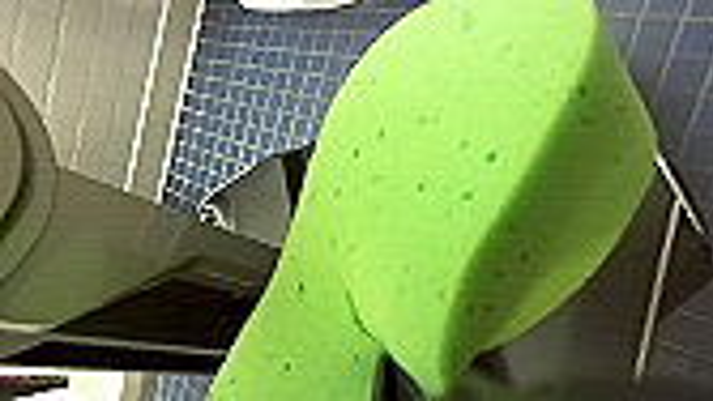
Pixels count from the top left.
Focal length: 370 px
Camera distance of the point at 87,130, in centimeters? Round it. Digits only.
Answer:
99
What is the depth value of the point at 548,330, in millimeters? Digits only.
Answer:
346
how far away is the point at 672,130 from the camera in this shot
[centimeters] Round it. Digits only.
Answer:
56
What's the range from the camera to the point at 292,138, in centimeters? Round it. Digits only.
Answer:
94
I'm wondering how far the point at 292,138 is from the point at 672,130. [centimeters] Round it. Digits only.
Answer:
74
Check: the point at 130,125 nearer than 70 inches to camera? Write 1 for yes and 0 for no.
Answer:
1
